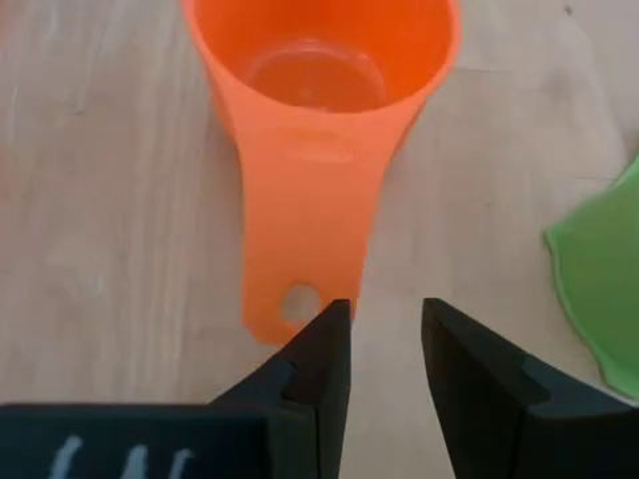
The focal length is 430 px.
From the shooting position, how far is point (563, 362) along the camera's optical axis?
0.146 meters

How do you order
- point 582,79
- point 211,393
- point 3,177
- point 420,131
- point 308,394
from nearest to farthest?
point 308,394 < point 211,393 < point 3,177 < point 420,131 < point 582,79

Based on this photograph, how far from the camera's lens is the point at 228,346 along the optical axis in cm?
13.8

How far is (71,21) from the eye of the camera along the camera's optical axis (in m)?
0.182

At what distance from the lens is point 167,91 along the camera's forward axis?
0.570ft

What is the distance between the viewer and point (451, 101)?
0.614ft

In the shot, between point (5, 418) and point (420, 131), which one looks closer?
point (5, 418)

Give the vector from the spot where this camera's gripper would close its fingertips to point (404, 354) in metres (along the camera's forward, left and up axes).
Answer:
(0.034, -0.012, -0.019)

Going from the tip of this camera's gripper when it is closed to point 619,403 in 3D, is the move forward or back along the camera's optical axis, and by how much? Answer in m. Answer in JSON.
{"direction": "back", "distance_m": 0.051}

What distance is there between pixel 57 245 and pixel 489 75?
18.8 cm

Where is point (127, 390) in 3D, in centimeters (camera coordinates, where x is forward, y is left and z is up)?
(13.0, 5.7, -4.5)

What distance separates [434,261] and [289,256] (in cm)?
6.6

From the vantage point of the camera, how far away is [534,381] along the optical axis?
0.206ft

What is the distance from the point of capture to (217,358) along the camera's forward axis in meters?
0.136

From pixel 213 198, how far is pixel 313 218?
0.195 feet

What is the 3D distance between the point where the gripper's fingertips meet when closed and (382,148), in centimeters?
4.2

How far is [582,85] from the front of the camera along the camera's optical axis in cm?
20.0

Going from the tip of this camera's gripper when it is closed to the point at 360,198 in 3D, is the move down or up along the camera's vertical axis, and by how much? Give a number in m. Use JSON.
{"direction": "up", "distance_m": 0.030}

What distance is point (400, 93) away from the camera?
159 mm

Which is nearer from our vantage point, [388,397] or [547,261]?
[388,397]

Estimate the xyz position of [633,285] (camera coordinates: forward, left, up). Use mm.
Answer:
(132, -100, -15)

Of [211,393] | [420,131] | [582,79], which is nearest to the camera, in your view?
[211,393]

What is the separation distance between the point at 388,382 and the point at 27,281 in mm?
119

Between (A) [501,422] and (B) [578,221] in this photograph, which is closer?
(A) [501,422]

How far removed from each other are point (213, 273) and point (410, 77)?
0.097 m

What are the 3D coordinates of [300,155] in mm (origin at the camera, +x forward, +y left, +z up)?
(109, 5, 21)

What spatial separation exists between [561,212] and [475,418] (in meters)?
0.129
